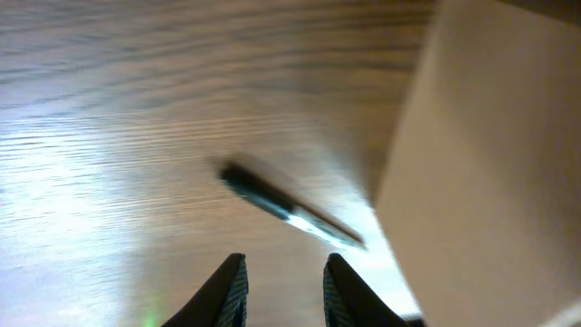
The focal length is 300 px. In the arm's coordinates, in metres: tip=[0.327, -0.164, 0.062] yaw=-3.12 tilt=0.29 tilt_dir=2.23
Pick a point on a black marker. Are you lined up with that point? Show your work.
Black marker: pixel (247, 184)
Where the gripper would land: (265, 142)
Offset right in the picture ≈ -0.012 m
Offset up in the picture ≈ -0.026 m
Picture right, in the arm's axes = (cos(yaw), sin(yaw)) = (cos(-3.12), sin(-3.12)) = (-1.000, -0.022)
Picture up, in the arm's axes = (-sin(yaw), cos(yaw)) = (0.022, -1.000)
Move = offset right × picture right + offset up × picture up = -0.012 × (-1.000, -0.022) + (-0.026) × (0.022, -1.000) = (0.011, 0.026) m
New position = tip + move = (0.327, -0.164) + (0.011, 0.026) = (0.338, -0.138) m
Length of the move = √(0.011² + 0.026²) = 0.028 m
Lined up (within 0.02 m)? 0.028 ≥ 0.02, so no
